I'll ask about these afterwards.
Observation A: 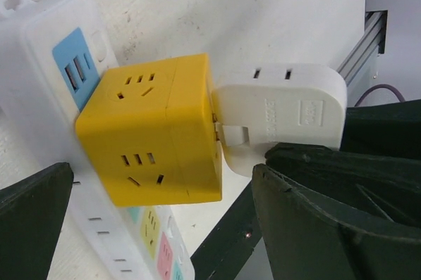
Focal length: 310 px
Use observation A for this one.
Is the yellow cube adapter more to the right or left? Left.
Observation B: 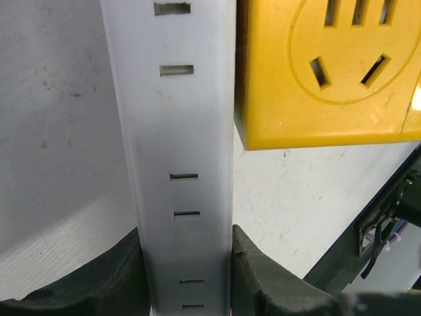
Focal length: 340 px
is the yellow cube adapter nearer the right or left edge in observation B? Right.
